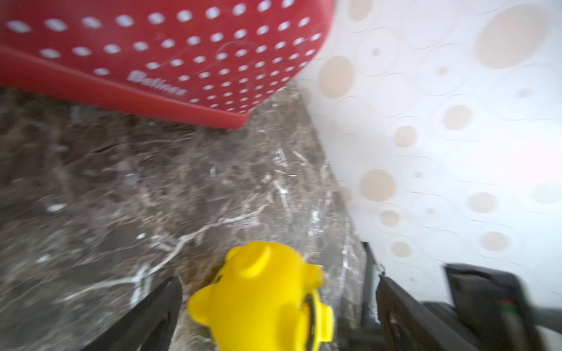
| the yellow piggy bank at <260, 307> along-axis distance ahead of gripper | 2.5 cm |
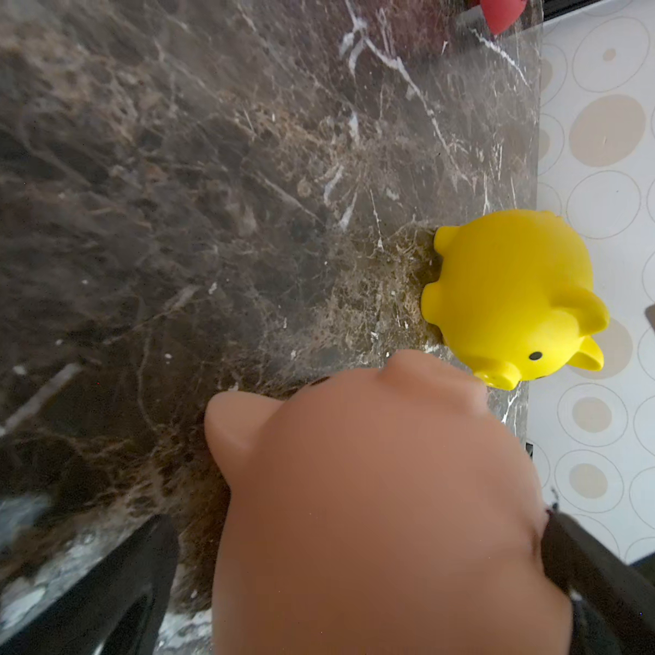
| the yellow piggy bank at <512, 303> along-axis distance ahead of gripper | 14.2 cm |
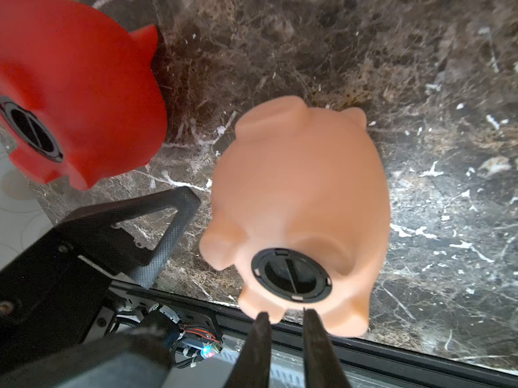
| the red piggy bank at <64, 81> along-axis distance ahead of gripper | 7.8 cm |
